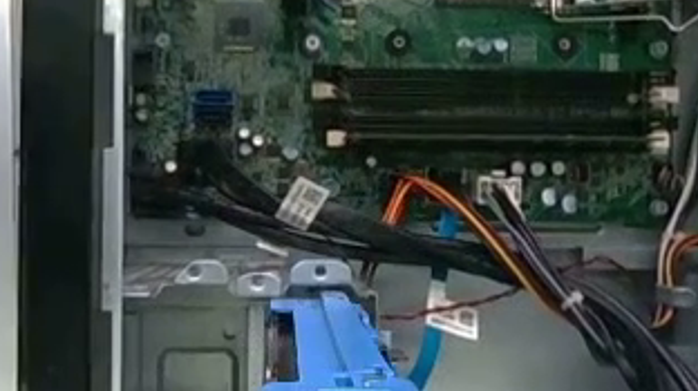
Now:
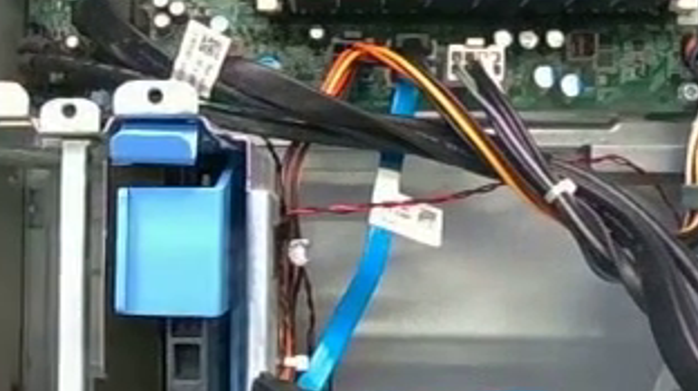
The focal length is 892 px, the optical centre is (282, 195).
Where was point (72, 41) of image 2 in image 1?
[171, 166]
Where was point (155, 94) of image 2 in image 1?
[320, 270]
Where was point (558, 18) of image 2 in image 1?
[559, 151]
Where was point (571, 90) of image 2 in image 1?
[570, 207]
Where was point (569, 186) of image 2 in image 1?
[578, 296]
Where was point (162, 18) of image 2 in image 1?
[245, 148]
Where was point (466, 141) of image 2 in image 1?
[500, 262]
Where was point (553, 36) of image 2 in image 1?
[557, 166]
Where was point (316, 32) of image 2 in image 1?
[371, 161]
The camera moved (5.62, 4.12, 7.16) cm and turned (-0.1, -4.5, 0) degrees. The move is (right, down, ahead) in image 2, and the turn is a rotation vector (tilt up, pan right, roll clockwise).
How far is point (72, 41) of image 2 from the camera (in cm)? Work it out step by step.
In image 1: (171, 166)
Lens distortion: small
Corrected for the turn = (171, 166) rotated by (0.1, 4.5, 0) degrees = (242, 165)
Parallax in x = 242 - 72 = 170 px
Pixels from centre = 242 - 282 = -40 px
Depth = (focal length * move right - pixels from centre * move ahead) / parallax = (892 * 5.62 - (-40) * 7.16) / 170 = (5013.04 - (-286.4)) / 170 = 5299.44 / 170 = 31.2 cm
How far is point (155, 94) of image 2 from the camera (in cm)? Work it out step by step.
In image 1: (320, 270)
Lens distortion: small
Corrected for the turn = (320, 270) rotated by (0.1, 4.5, 0) degrees = (391, 269)
Parallax in x = 391 - 155 = 236 px
Pixels from centre = 391 - 282 = 109 px
Depth = (focal length * move right - pixels from centre * move ahead) / parallax = (892 * 5.62 - 109 * 7.16) / 236 = (5013.04 - 780.44) / 236 = 4232.6 / 236 = 17.9 cm
